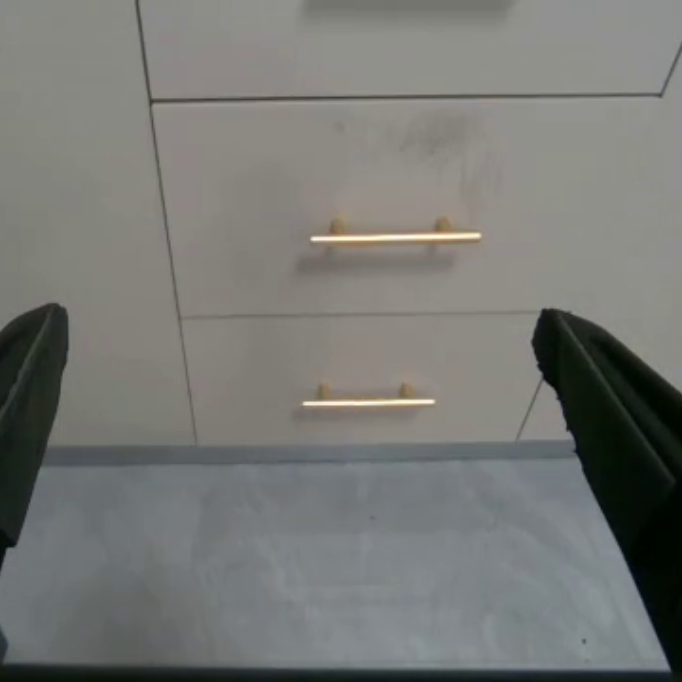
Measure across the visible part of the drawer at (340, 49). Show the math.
Real span ≈ 39.7 cm
Edges: (146, 49), (679, 49)
Apparent span = 679 - 146 = 533 px
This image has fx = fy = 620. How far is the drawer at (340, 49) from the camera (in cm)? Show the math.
Depth = focal length · real span / apparent span = 620 · 39.7 / 533 = 46.2 cm
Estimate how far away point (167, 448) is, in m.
0.827
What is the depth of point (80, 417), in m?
0.782
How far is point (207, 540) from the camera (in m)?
0.747
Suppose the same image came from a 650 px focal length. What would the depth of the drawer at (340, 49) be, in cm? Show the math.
Depth = focal length · real span / apparent span = 650 · 39.7 / 533 = 48.4 cm
